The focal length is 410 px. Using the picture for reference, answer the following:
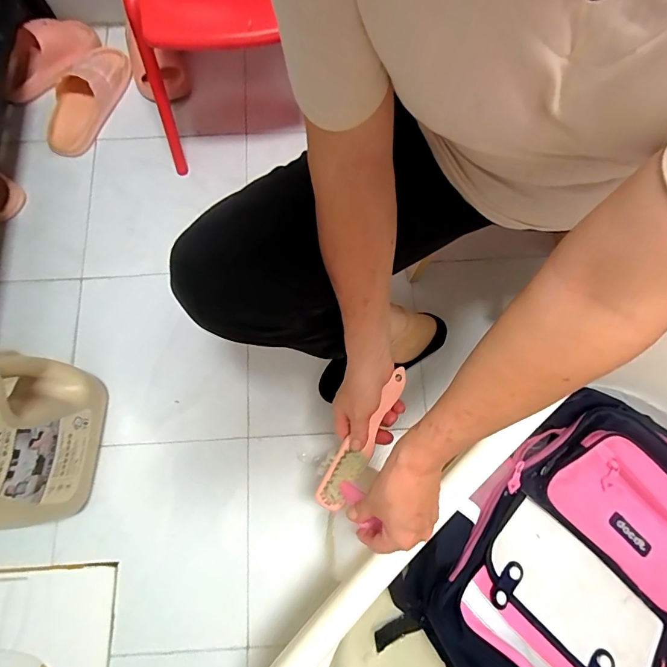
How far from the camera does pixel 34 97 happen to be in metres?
0.822

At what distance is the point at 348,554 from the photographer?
503mm

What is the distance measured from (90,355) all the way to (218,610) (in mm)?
463

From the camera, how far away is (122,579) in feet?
2.037

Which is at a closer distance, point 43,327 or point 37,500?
point 37,500

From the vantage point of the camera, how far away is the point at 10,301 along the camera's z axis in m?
0.740

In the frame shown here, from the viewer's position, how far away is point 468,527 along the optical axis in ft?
1.659

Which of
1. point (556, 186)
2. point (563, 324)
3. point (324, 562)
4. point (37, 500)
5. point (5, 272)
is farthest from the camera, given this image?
point (5, 272)

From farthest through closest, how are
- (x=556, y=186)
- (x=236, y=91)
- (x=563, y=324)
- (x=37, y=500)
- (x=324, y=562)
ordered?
1. (x=236, y=91)
2. (x=324, y=562)
3. (x=37, y=500)
4. (x=556, y=186)
5. (x=563, y=324)

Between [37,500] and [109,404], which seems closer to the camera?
[37,500]

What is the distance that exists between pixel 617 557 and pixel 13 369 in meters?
0.827

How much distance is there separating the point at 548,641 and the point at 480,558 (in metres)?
0.118

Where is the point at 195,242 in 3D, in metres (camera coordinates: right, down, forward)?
(-0.129, -0.085, 0.387)

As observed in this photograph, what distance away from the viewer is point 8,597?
61.7cm

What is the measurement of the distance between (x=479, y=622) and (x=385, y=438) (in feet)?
0.842

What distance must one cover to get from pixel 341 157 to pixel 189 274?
17.3 cm

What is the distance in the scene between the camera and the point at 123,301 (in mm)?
750

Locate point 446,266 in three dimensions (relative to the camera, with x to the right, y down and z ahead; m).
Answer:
(0.206, -0.121, 0.751)

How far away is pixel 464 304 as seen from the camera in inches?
29.36

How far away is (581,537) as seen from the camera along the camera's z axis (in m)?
0.547

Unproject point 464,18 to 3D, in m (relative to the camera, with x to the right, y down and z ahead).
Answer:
(0.059, -0.142, 0.186)

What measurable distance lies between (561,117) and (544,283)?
0.302 feet
